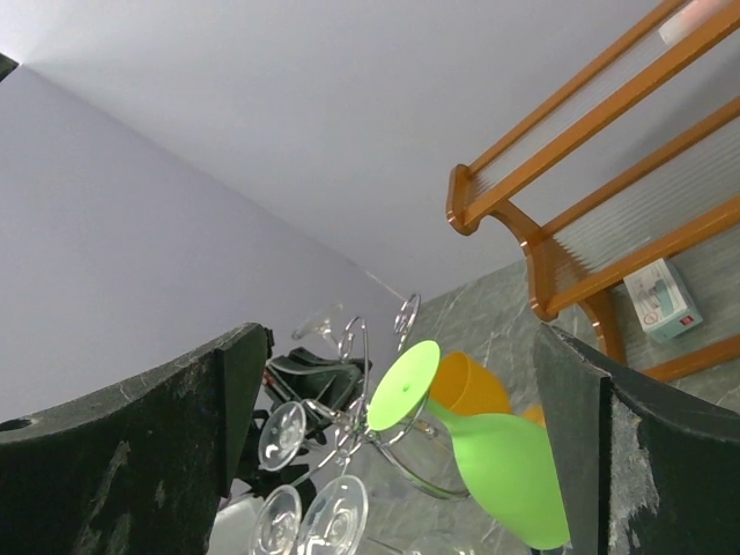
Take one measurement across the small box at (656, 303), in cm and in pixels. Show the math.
Physical size ≈ 5.9 cm
Edges: (638, 313), (685, 288)
Apparent size = √((685 - 638)² + (313 - 288)²) = 53 px
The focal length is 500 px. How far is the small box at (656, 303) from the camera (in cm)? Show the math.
Distance from the camera = focal length × physical size / apparent size = 500 × 5.9 / 53 = 55.7 cm
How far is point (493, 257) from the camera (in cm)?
97.5
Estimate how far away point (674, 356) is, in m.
0.583
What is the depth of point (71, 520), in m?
0.066
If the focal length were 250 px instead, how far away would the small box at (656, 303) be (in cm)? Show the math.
Distance from the camera = focal length × physical size / apparent size = 250 × 5.9 / 53 = 27.8 cm
